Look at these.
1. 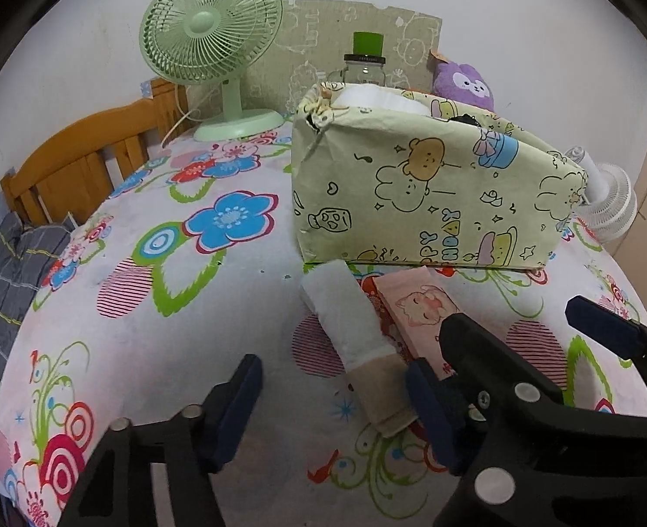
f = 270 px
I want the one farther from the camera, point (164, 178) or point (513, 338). point (164, 178)
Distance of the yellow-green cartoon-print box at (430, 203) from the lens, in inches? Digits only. 5.3
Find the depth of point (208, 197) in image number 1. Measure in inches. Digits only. 9.6
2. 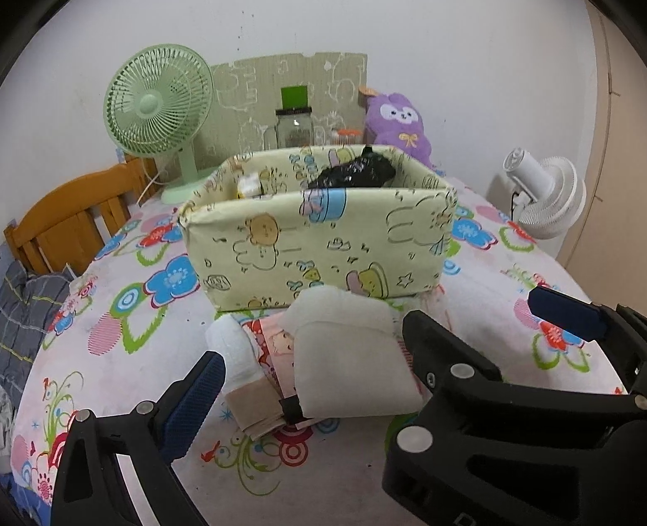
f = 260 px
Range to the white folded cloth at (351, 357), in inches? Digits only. 5.3
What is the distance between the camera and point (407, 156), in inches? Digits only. 9.2
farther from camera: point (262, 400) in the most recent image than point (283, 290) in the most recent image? no
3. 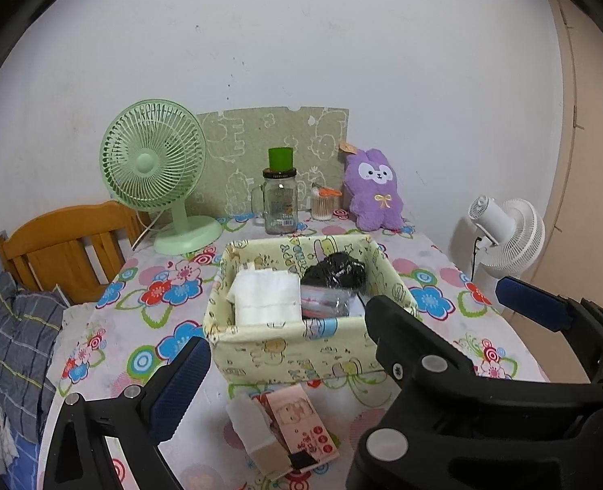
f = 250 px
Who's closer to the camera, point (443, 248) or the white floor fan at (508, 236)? white floor fan at (508, 236)
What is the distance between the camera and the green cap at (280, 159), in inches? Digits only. 19.3
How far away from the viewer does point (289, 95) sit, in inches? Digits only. 21.2
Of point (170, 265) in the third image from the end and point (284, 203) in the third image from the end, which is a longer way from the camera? point (284, 203) in the third image from the end
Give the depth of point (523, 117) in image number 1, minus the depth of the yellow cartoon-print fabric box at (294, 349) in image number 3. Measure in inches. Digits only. 11.4
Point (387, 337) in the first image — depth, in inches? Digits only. 5.3
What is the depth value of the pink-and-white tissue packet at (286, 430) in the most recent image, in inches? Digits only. 7.3
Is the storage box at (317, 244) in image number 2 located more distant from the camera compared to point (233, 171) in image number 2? no
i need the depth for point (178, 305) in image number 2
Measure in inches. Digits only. 8.6
